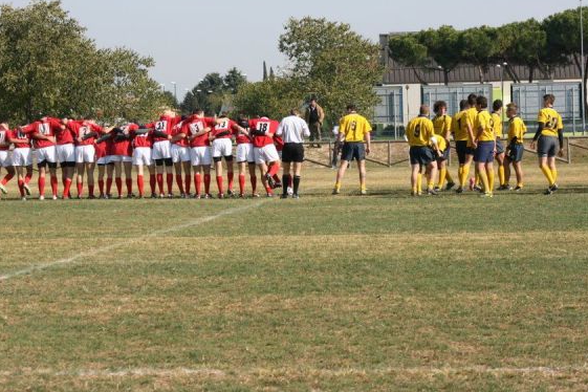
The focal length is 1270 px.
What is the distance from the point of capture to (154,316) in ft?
30.9

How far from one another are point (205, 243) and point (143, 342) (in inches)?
275

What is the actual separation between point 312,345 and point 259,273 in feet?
13.0

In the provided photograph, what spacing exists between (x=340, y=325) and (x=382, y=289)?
6.17 feet

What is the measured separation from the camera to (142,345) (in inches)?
322

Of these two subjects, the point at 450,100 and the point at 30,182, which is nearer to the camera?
the point at 30,182

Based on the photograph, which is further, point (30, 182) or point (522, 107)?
point (522, 107)

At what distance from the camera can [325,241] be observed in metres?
15.2

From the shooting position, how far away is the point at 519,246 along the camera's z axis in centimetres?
1401

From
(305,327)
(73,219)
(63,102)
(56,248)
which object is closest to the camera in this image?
(305,327)

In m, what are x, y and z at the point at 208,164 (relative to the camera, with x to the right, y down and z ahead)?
(-1.80, -0.67, 26.50)

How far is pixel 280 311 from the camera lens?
375 inches

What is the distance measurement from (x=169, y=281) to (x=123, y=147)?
53.5 feet

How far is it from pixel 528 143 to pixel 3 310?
161ft

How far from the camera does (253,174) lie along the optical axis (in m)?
26.4

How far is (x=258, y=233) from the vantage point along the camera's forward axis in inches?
654

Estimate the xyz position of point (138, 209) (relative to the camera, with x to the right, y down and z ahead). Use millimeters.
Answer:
(-2744, 232, 22438)

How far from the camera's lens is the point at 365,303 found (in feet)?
32.4

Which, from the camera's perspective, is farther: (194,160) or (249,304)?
(194,160)

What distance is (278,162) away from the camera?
2689 cm

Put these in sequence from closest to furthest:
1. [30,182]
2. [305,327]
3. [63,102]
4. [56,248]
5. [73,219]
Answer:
[305,327]
[56,248]
[73,219]
[30,182]
[63,102]

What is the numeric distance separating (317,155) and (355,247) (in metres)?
41.3

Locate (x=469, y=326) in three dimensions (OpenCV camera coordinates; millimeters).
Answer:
(1198, 893, 8677)
